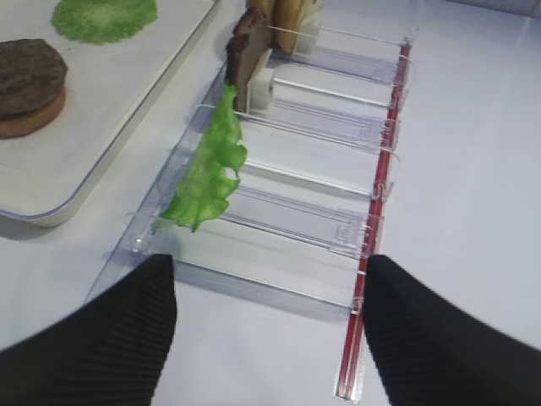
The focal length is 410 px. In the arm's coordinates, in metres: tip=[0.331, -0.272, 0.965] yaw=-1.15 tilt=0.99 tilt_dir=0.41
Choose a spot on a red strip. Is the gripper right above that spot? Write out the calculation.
Red strip: pixel (356, 326)
Spot straight below the gripper: (264, 401)
Gap right in the image ≈ 0.063 m
Gap up in the image ≈ 0.047 m
Image right, in the arm's axes = (cos(yaw), sin(yaw)) = (cos(-1.15), sin(-1.15)) = (0.408, -0.913)
Image up, in the arm's axes = (-sin(yaw), cos(yaw)) = (0.913, 0.408)
Move = gap right × image right + gap up × image up = 0.063 × (0.408, -0.913) + 0.047 × (0.913, 0.408) = (0.069, -0.038) m
Goal = tip + move = (0.331, -0.272) + (0.069, -0.038) = (0.400, -0.310) m
Distance to move = √(0.069² + (-0.038)²) = 0.079 m
Lined up (within 0.02 m)? 0.079 ≥ 0.02, so no
